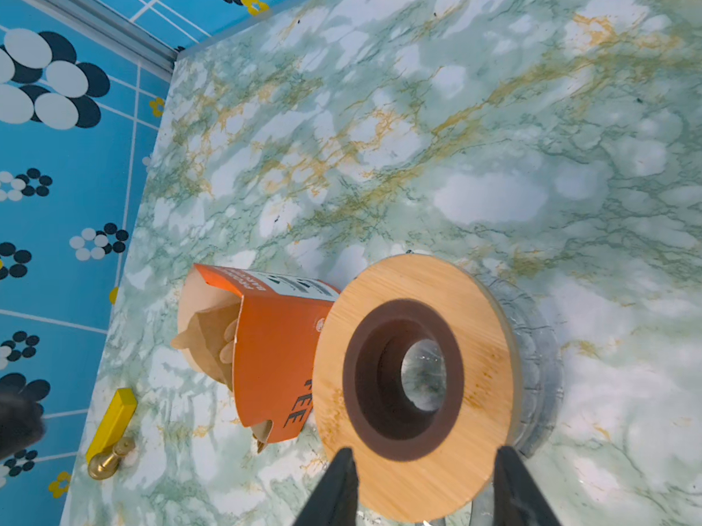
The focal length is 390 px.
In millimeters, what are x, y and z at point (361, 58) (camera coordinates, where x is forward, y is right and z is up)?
(382, 14, 191)

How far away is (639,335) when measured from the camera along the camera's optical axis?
0.620 ft

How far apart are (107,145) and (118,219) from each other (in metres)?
0.110

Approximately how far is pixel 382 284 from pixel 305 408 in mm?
189

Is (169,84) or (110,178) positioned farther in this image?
(169,84)

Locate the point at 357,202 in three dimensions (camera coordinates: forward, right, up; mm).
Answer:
(348, 10, 51)

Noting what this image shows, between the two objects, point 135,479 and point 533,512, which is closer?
point 533,512

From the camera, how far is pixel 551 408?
0.196 meters

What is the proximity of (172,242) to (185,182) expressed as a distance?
0.078 meters

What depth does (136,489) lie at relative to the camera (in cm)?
49.1

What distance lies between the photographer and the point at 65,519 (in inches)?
22.95

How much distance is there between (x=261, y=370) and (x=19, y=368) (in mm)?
539

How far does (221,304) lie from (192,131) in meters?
0.398

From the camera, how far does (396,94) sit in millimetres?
342

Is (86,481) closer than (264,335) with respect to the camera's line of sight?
No

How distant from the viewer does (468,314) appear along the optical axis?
0.147 metres

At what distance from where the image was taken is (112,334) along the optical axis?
609mm

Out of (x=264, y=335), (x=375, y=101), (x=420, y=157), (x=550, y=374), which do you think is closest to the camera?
(x=550, y=374)

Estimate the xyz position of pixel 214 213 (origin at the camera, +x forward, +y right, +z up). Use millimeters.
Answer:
(503, -157, 57)

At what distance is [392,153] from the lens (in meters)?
0.332

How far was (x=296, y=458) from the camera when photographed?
341 millimetres

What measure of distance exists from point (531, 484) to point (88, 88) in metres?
0.787

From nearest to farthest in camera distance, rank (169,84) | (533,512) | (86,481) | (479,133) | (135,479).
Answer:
(533,512) < (479,133) < (135,479) < (86,481) < (169,84)
